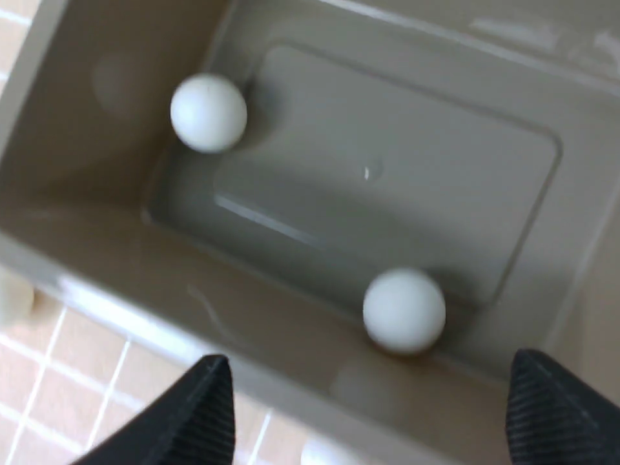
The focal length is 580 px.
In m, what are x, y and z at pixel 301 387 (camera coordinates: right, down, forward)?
(-0.003, 0.058, 0.220)

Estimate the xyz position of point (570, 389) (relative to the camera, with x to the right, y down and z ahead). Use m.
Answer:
(0.042, 0.025, 0.093)

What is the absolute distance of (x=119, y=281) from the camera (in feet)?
0.838

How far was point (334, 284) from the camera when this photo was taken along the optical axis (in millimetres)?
310

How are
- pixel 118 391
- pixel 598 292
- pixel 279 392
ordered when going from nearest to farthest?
pixel 279 392, pixel 598 292, pixel 118 391

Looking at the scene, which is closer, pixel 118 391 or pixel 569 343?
pixel 569 343

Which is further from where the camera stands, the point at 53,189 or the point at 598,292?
the point at 53,189

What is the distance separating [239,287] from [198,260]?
0.033 m

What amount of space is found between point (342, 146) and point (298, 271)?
0.072 metres

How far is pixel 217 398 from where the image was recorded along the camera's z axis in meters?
0.107

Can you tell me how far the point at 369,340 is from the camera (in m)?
0.285

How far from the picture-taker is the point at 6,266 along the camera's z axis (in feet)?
0.860

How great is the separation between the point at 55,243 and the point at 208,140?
0.303 ft

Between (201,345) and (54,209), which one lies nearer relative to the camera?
(201,345)

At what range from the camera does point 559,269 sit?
0.910 feet

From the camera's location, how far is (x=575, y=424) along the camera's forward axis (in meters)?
0.084

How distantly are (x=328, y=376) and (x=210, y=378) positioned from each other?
0.445ft

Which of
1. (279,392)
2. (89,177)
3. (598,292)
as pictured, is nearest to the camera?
(279,392)

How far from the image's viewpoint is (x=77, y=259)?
265mm

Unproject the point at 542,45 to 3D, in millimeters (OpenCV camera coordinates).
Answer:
(118, -95, 292)

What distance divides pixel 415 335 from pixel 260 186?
123 mm

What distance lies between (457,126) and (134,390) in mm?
235

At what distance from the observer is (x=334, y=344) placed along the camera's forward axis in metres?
0.265
